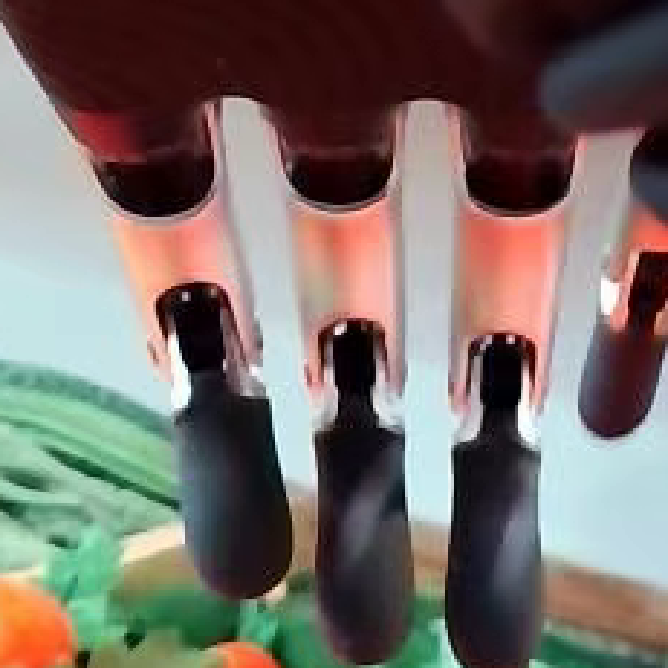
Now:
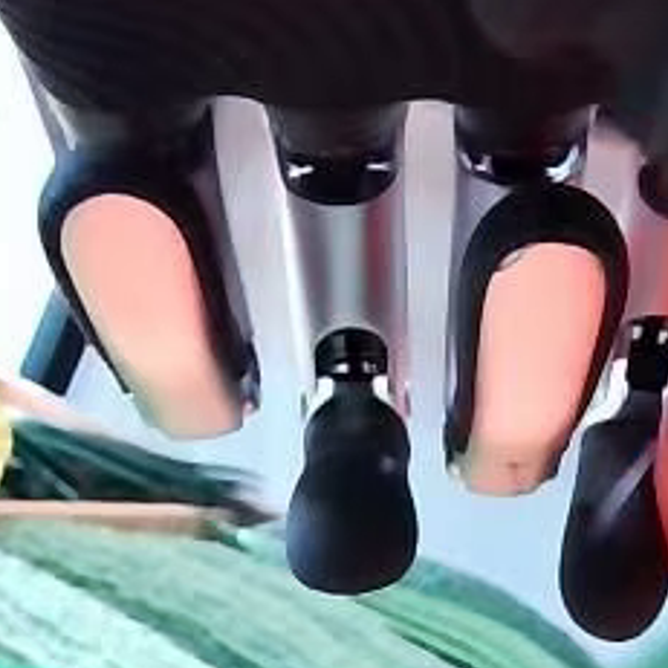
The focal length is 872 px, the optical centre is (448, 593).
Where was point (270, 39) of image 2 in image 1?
on the gripper
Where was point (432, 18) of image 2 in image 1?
on the gripper
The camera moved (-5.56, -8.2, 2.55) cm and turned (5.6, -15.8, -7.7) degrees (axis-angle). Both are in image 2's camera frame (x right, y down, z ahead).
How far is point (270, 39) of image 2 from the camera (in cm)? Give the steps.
Match in image 1: it moves with the camera, so can't triangulate
Depth: about 7.0 cm
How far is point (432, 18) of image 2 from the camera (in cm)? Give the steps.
Match in image 1: it moves with the camera, so can't triangulate
Depth: about 6.8 cm
